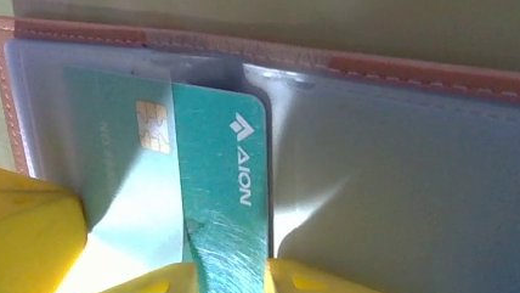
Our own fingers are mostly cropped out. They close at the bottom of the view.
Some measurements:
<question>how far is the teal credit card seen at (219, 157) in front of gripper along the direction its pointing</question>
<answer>0.01 metres</answer>
